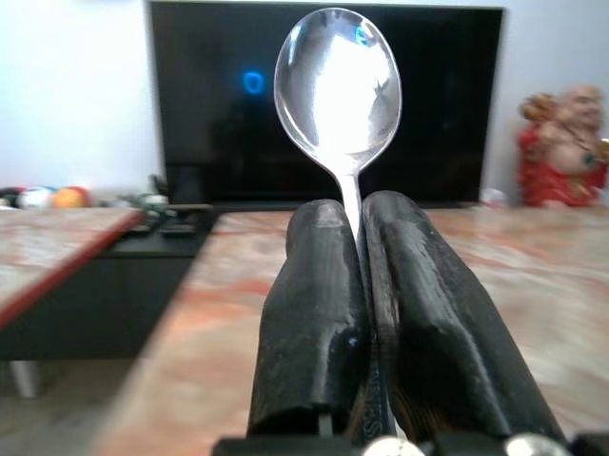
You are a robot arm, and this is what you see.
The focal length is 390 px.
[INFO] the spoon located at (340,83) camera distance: 12 centimetres
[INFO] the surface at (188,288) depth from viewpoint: 52 centimetres
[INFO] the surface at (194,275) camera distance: 56 centimetres
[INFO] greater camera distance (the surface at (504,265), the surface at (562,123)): The surface at (562,123)
